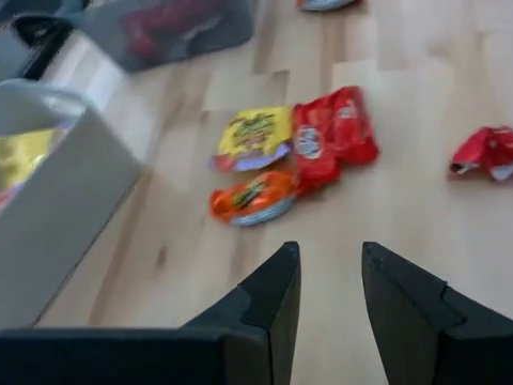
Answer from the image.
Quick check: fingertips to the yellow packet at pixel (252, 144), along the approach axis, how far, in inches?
about 7.6 inches

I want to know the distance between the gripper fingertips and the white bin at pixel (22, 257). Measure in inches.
about 9.8 inches

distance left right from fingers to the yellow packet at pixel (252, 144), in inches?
left 2.0 inches

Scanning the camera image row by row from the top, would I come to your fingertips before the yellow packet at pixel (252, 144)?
no

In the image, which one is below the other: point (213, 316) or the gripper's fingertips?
point (213, 316)

